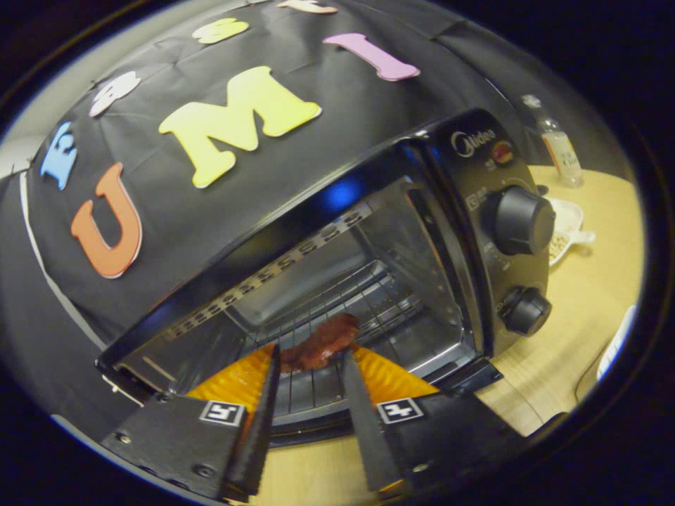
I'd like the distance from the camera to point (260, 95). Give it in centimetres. 41.8 cm.
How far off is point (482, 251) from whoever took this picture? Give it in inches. 3.5 in.
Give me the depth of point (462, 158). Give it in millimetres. 75 mm.
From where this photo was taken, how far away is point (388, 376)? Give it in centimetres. 9.7 cm.
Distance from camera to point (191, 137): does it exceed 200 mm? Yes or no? Yes.
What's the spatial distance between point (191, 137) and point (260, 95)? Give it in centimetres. 22.1 cm.
